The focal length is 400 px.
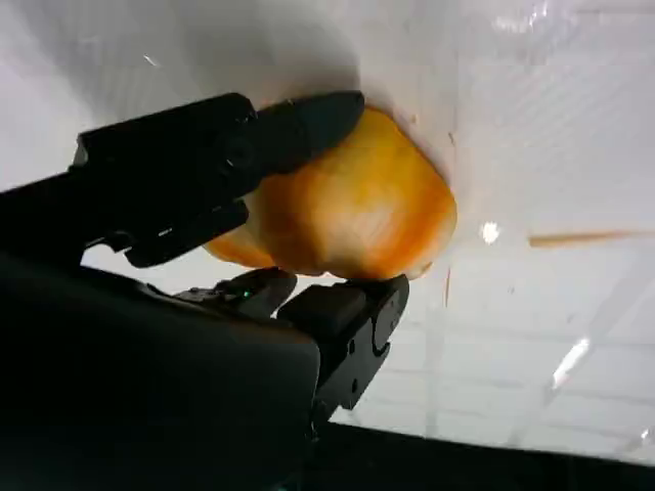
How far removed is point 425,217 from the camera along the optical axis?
5.05 inches

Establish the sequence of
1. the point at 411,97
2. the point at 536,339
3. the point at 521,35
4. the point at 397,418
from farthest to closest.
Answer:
the point at 397,418 > the point at 536,339 > the point at 411,97 > the point at 521,35

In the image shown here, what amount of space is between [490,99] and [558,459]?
74.2 cm

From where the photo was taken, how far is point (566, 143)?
134 millimetres

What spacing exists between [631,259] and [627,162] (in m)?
0.058

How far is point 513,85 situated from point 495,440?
0.428 metres

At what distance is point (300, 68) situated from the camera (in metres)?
0.136

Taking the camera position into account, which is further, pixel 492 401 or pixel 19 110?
pixel 492 401

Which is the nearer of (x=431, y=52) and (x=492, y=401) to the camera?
(x=431, y=52)

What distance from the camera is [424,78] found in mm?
128

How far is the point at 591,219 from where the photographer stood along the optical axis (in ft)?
0.518

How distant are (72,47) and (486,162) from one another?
16.1cm

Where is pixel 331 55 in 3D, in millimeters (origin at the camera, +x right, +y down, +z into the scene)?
(1, -63, 129)

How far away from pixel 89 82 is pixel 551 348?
11.13 inches

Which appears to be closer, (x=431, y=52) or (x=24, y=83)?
(x=431, y=52)

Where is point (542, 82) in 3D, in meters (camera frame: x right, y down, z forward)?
(0.065, -0.051, 0.120)

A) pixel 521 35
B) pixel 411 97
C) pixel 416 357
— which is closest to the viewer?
pixel 521 35

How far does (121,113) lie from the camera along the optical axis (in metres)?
0.170

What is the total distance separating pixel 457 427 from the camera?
16.76 inches

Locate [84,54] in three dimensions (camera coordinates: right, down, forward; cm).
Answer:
(-9.2, -7.4, 15.0)

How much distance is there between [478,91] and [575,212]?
0.222ft

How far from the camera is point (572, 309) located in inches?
8.27

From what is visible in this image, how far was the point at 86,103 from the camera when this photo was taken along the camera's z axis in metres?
0.170
